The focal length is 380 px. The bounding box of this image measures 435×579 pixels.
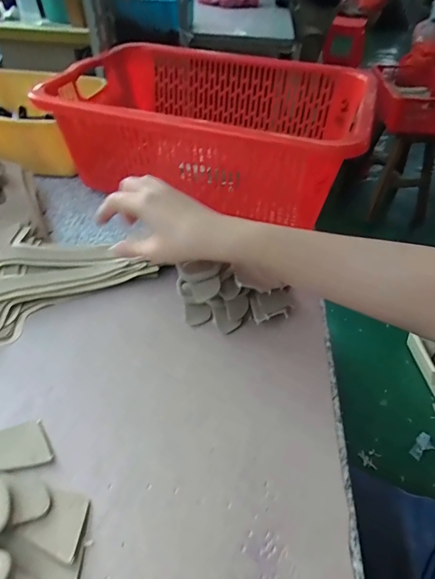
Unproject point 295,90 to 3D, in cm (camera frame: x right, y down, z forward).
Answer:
(13.4, -34.3, 66.1)

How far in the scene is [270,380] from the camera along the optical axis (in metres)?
0.418

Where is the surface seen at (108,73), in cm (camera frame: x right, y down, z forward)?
(-19.9, -39.4, 70.1)

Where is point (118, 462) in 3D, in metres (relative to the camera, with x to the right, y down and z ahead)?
(-0.086, 0.151, 0.334)

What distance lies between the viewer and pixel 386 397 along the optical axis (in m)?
1.206

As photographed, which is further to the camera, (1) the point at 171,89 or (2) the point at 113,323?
(1) the point at 171,89

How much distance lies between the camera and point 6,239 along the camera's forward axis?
19.10 inches

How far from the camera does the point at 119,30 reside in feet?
4.780

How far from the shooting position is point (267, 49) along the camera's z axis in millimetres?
1454

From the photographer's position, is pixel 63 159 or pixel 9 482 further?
pixel 63 159

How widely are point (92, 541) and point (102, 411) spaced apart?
107 mm

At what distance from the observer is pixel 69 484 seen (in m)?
0.321

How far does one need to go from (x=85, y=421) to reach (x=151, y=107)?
619 mm

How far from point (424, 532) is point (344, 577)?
0.216 m

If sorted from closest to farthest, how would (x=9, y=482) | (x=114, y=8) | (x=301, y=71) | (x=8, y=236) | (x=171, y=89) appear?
(x=9, y=482) → (x=8, y=236) → (x=301, y=71) → (x=171, y=89) → (x=114, y=8)

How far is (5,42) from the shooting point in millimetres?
1449

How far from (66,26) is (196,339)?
4.886 ft

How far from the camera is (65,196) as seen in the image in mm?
634

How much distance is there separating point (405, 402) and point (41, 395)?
44.41 inches

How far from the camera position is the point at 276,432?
370mm

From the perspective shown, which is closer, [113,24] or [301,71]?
[301,71]

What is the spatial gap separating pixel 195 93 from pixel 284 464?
658mm

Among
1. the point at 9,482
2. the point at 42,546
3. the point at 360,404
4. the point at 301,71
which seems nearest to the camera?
the point at 42,546
